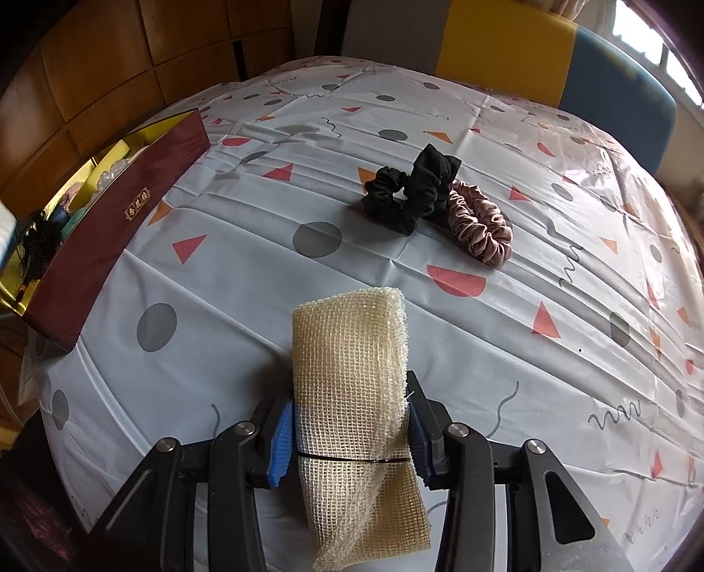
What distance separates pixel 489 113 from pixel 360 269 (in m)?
0.426

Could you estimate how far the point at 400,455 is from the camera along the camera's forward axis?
8.7 centimetres

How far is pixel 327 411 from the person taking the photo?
89 mm

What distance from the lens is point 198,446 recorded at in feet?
0.230

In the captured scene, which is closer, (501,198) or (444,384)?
(444,384)

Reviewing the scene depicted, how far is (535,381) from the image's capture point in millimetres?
121

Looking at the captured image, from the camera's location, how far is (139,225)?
0.584 ft

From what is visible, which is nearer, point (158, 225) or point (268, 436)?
point (268, 436)

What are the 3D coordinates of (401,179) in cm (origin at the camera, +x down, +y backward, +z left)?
(-8.4, -16.2, -3.3)

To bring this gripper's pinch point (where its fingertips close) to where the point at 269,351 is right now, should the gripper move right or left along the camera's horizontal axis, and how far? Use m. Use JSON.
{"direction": "left", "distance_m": 0.041}

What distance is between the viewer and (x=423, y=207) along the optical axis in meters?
0.146

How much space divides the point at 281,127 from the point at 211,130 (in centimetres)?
11.2

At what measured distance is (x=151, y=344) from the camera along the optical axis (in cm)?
12.6

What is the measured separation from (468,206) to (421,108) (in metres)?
0.274

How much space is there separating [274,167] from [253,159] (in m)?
0.036

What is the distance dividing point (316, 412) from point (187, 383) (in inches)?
3.05

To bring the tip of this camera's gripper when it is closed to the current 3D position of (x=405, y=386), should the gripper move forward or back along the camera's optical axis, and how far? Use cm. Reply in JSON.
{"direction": "back", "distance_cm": 3.8}

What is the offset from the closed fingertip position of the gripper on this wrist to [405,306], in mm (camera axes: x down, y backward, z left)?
(-37, -14, -28)

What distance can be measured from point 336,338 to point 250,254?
0.097 metres

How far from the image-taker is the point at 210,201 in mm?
188

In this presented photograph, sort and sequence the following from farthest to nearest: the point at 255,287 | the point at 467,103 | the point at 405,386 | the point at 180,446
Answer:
the point at 467,103 → the point at 255,287 → the point at 405,386 → the point at 180,446

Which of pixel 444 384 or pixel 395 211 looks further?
pixel 395 211

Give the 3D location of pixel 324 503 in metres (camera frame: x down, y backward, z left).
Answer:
(0.070, -0.078, 0.009)

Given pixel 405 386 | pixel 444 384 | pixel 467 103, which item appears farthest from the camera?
pixel 467 103

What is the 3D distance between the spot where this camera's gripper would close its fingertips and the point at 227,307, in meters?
0.079

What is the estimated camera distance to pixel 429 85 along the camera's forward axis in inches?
14.21

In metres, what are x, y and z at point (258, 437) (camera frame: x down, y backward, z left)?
(0.041, -0.075, 0.029)
